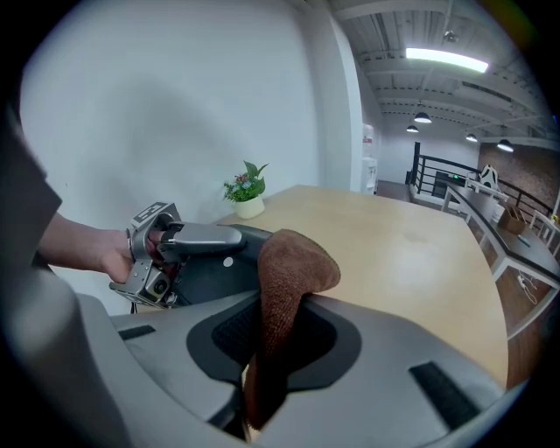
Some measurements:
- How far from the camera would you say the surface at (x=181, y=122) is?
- 36 cm
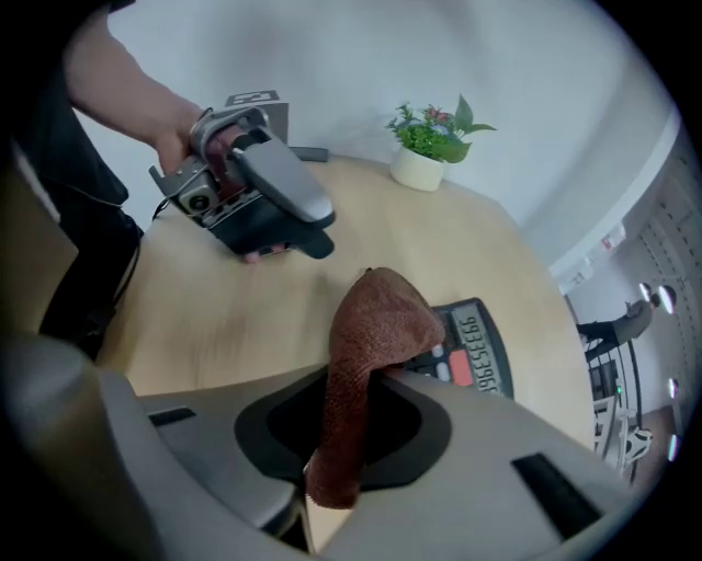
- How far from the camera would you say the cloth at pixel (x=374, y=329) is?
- 9 cm
